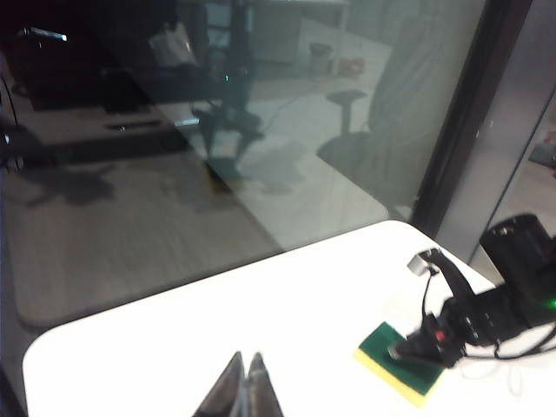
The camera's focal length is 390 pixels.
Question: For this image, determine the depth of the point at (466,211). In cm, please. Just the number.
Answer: 97.4

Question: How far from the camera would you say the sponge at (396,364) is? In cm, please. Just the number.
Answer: 53.2

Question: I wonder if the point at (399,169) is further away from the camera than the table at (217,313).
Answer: yes

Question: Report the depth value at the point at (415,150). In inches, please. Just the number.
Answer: 33.4

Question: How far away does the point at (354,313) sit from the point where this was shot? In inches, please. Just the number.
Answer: 24.8

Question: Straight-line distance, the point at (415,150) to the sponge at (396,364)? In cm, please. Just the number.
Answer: 47.9

